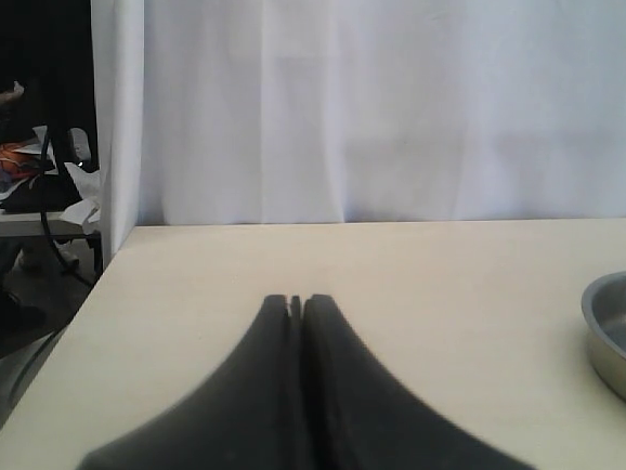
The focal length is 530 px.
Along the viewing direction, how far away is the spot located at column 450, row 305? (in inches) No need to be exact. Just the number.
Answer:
20
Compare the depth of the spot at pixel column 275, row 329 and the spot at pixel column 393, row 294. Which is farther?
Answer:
spot at pixel column 393, row 294
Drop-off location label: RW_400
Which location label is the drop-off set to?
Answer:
RW_400
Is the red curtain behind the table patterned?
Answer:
The curtain is white, and plain
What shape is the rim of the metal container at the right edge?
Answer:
Round, partly cut off
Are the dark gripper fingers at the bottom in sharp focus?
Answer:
No, they look soft and blurry compared with the tabletop.
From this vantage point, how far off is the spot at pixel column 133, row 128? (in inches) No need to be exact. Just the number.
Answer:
25
